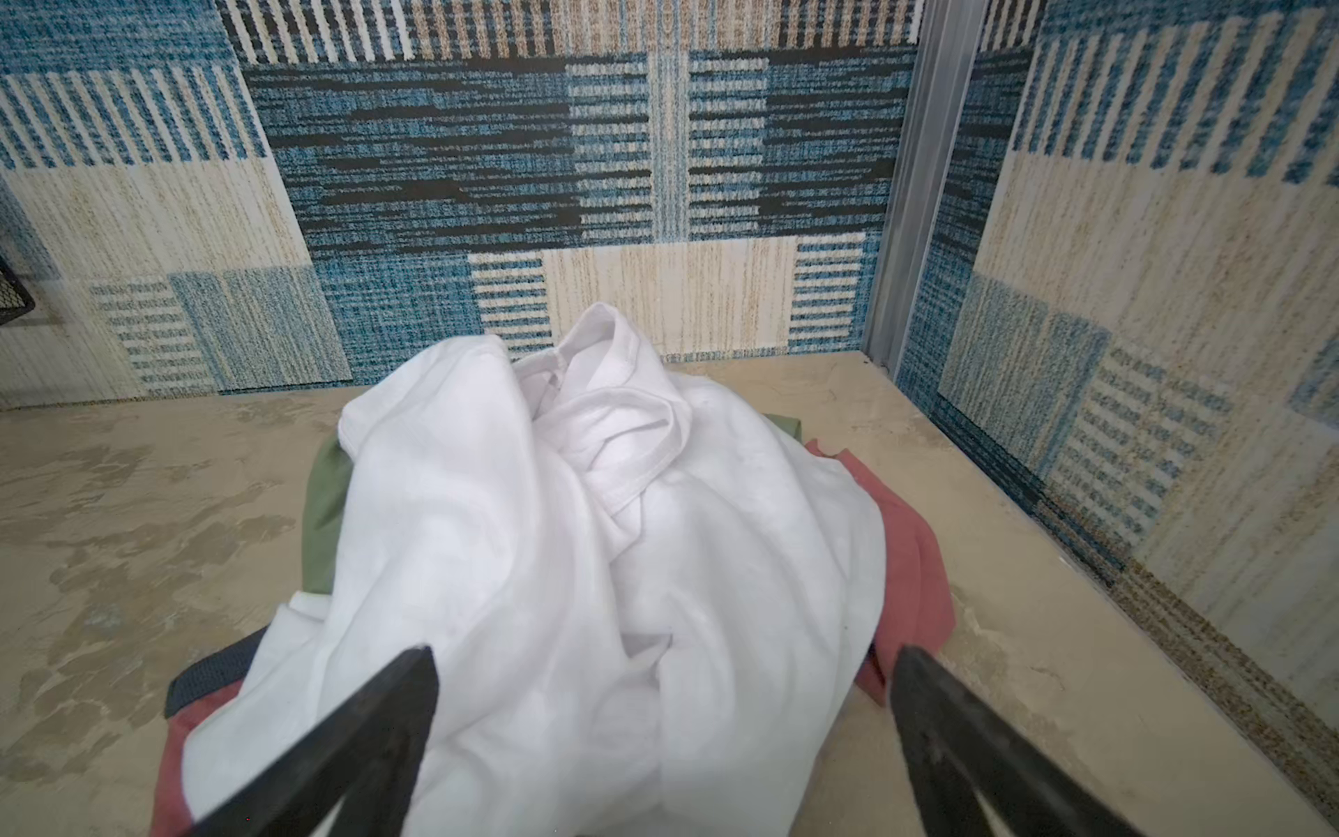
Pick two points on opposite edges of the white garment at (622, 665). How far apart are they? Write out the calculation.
Actual span: about 17.5 cm
Opposite edges: (341, 531), (814, 757)
Apparent span = sqrt((814 - 341)^2 + (757 - 531)^2) = 524 px
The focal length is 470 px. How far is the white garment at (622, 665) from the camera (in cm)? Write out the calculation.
Depth = focal length * actual span / apparent span = 470 * 17.5 / 524 = 15.7 cm
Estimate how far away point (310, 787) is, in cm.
6.3
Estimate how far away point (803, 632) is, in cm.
16.2
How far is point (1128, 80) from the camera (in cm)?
26.7
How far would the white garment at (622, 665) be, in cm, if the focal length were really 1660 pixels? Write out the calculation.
Depth = focal length * actual span / apparent span = 1660 * 17.5 / 524 = 55.4 cm
